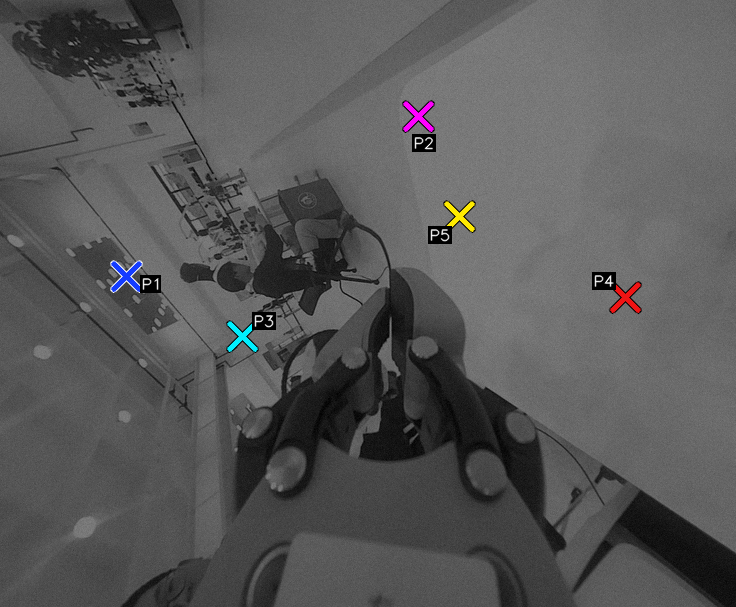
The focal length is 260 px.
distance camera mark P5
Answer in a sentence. That's 0.38 m.
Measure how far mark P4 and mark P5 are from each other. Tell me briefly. Approximately 0.22 m.
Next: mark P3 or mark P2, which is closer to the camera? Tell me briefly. Mark P2.
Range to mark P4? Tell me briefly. Close to 0.25 m.
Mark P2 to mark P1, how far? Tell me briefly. Roughly 7.83 m in a straight line.
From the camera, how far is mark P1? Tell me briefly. 6.12 m from the camera.
